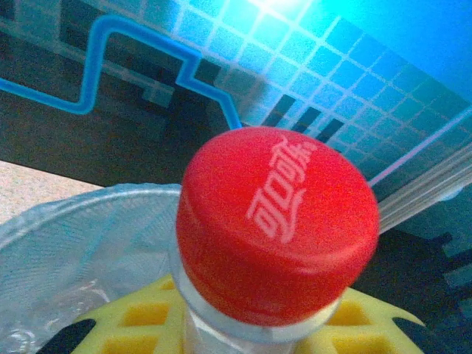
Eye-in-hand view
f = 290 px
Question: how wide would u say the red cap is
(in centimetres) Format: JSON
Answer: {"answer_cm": 3.2}

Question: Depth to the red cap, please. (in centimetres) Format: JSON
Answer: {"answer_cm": 4.5}

